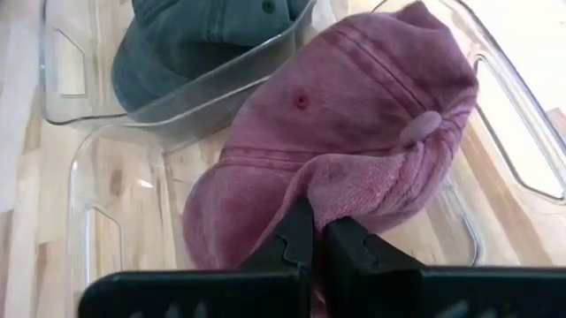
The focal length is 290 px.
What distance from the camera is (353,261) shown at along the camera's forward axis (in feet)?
0.197

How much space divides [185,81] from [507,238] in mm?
268

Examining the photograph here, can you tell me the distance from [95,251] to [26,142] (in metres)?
0.216

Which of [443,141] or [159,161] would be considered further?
[159,161]

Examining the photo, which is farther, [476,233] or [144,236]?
[144,236]

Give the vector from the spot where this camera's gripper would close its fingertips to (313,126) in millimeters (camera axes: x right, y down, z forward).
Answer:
(1, -34, 23)

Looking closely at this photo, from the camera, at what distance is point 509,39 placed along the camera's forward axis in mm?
234

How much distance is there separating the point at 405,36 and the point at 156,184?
0.901 feet

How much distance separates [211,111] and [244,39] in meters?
0.077

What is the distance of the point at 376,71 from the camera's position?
4.88 inches

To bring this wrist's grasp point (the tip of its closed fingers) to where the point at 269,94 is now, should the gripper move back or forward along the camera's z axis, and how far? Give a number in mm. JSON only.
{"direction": "forward", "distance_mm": 32}

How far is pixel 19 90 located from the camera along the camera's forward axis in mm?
431

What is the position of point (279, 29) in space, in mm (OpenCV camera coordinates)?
(-6, -90, 196)

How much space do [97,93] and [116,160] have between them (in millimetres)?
113

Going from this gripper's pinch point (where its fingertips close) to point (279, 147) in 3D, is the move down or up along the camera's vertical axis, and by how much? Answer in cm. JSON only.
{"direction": "up", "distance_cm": 2.4}

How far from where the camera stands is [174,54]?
0.224 metres

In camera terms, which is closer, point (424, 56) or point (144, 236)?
point (424, 56)

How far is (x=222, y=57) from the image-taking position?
20.7 centimetres

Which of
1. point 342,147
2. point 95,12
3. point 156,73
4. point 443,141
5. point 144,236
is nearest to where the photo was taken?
point 443,141

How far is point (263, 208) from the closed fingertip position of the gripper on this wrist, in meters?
0.027

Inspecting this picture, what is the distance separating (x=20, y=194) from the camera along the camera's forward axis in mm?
364

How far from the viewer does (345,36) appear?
129mm

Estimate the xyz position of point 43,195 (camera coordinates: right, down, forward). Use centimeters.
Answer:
(-30.4, 4.4, 35.1)

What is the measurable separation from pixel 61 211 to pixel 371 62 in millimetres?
385

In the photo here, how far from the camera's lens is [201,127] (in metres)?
0.287

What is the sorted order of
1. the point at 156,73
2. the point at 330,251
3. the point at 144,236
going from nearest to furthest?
the point at 330,251
the point at 156,73
the point at 144,236

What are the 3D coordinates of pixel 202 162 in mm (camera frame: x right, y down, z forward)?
(-87, 2, 292)
